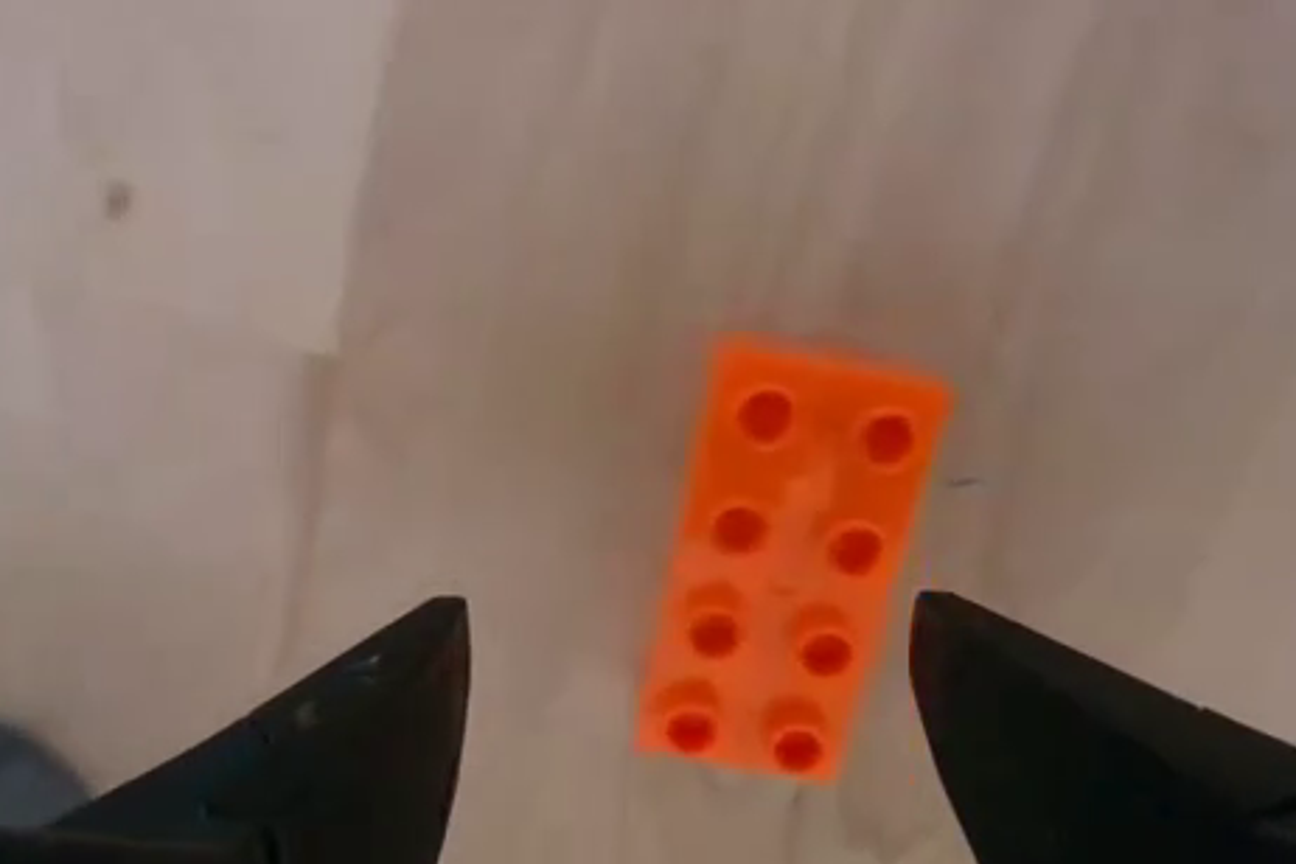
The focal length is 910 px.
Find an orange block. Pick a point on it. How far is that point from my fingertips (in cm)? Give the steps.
Where the fingertips would meet: at (686, 645), depth ≈ 11.0 cm
Orange block: at (823, 424), depth ≈ 12.0 cm
Ahead = object depth - fingertip depth = 12.0 - 11.0 = 1.0 cm
Right of the fingertips ≈ 1.9 cm
Down from the fingertips ≈ -2.7 cm
Total distance = sqrt(ahead^2 + right^2 + down^2) = sqrt(1.0^2 + 1.9^2 + (-2.7)^2) = 3.4 cm
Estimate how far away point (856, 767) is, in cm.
16.0
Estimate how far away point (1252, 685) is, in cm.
15.1
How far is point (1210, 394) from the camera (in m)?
0.137
